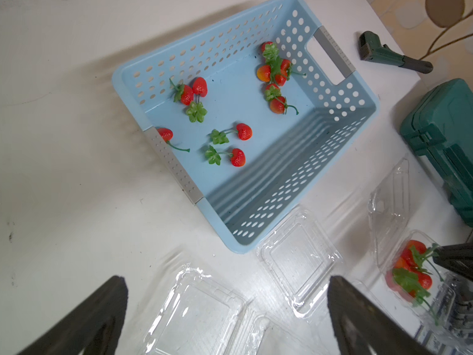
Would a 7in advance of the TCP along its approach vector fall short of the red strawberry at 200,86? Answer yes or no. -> Yes
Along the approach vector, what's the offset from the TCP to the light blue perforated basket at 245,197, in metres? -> The light blue perforated basket at 245,197 is 0.181m ahead.
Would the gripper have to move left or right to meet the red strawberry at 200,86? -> My answer: left.
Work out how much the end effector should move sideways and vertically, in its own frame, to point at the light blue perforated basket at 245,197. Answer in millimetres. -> It's 26mm right and 78mm down in the gripper's frame.
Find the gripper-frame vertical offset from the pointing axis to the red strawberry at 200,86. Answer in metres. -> The up/down offset of the red strawberry at 200,86 from the tool axis, in gripper coordinates, is 0.053m up.
